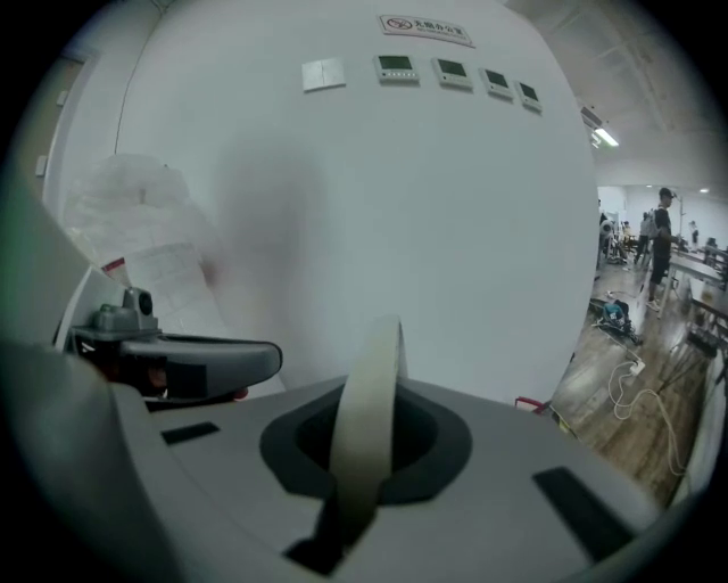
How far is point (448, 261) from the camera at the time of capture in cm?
34.0

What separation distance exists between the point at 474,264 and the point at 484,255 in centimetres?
3.1

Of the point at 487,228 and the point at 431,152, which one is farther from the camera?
the point at 487,228

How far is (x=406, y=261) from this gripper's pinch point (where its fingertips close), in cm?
26.9

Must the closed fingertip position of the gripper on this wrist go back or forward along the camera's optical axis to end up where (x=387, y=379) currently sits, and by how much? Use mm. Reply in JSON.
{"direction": "back", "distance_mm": 23}

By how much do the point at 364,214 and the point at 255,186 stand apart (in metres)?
0.23

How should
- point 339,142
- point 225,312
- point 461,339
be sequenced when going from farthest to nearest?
point 461,339 > point 225,312 > point 339,142

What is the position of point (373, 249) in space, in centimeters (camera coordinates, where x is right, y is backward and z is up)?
(1.2, -32.5, 8.0)

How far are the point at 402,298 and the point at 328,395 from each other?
30.1 centimetres

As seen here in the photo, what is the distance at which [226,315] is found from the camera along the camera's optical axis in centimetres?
34.8

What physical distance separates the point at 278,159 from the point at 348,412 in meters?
0.40

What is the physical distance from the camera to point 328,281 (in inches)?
13.37

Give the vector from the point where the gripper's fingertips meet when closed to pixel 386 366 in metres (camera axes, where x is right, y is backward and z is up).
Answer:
(0.017, 0.017, 0.012)

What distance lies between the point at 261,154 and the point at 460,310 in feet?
1.80

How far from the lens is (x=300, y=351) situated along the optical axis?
0.39 metres

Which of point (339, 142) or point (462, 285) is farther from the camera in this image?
point (462, 285)

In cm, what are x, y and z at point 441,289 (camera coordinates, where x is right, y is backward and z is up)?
(16.3, -35.9, 0.3)

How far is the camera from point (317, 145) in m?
0.26

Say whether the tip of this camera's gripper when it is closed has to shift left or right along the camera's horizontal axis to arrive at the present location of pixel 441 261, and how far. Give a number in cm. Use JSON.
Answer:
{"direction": "right", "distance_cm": 16.2}

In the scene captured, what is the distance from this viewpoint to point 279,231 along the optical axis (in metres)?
0.30

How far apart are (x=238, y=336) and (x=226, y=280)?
14.6cm

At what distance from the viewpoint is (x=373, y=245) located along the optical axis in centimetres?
32.2

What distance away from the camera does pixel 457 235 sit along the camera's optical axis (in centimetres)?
32.3

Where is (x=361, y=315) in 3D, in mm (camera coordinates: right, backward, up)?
(-14, -368, -54)

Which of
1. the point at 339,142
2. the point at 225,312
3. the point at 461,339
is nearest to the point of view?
the point at 339,142

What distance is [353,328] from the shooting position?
14.84 inches

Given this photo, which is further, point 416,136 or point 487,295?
point 487,295
